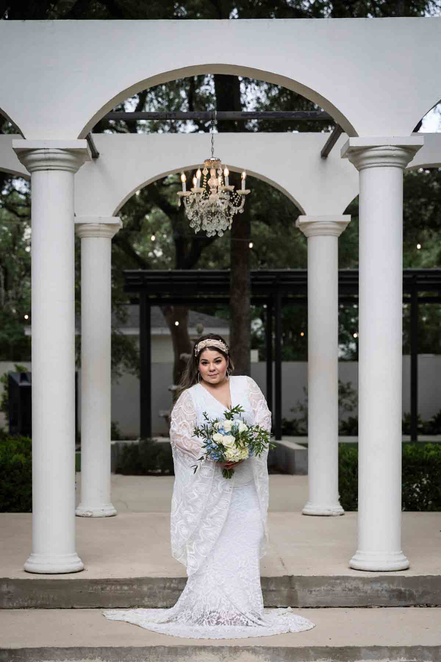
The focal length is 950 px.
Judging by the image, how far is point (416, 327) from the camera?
21.6 meters

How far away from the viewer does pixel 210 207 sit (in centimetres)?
1256

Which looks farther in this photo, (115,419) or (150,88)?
(115,419)

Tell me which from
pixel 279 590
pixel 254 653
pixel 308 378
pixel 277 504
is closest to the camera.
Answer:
pixel 254 653

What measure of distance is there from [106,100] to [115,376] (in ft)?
60.8

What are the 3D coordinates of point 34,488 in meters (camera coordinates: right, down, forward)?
(-1.43, 1.20, 7.25)

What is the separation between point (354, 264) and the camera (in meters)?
31.2

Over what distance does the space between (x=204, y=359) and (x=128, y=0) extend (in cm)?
1077

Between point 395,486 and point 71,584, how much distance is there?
2523 mm

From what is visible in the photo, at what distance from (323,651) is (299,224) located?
5.60m

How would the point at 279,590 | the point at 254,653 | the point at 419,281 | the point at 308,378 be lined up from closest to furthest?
the point at 254,653 < the point at 279,590 < the point at 308,378 < the point at 419,281

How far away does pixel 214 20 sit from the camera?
727 centimetres

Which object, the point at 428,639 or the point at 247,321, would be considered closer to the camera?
the point at 428,639

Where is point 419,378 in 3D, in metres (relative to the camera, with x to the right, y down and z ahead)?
(5.75, 1.39, 27.42)

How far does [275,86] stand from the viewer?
59.9 ft

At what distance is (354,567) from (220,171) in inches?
211

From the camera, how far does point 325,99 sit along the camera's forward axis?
7.28m

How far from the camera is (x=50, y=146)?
279 inches

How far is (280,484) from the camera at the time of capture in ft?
48.9

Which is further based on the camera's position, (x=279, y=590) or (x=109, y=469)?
(x=109, y=469)

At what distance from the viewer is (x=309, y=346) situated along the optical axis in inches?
412

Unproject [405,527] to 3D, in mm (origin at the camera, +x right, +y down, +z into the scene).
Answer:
(1800, 1911, 9211)

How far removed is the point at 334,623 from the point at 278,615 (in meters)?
0.38
